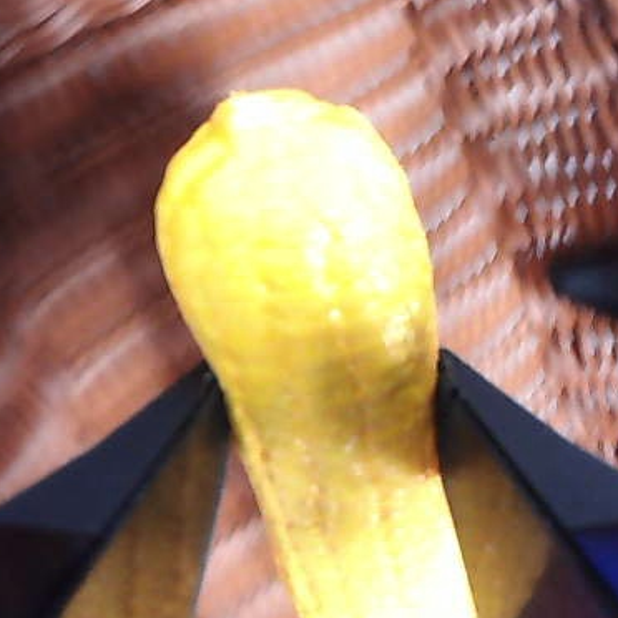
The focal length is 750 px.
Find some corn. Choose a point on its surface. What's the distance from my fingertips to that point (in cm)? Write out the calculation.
Where the fingertips would meet: at (331, 376), depth ≈ 13.3 cm
Corn: at (311, 324), depth ≈ 14.0 cm
Forward = object depth - fingertip depth = 14.0 - 13.3 = 0.7 cm
Right of the fingertips ≈ -0.4 cm
Down from the fingertips ≈ -0.8 cm
Total distance = sqrt(forward^2 + right^2 + down^2) = sqrt(0.7^2 + (-0.4)^2 + (-0.8)^2) = 1.1 cm
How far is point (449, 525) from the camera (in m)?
0.16
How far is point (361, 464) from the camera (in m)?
0.15
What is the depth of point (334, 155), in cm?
14.1
